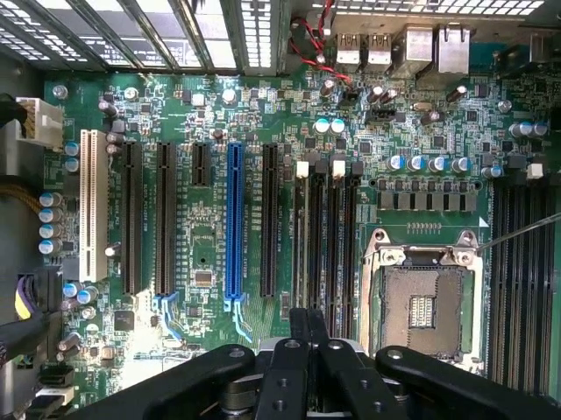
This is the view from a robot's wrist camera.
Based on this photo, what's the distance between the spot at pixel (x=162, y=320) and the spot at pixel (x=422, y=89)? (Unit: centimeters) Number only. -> 21.2
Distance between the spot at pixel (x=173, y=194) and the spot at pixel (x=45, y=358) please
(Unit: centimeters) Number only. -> 11.7
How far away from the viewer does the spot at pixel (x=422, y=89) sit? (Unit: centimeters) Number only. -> 21.0
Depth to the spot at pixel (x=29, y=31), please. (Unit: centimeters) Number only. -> 15.9
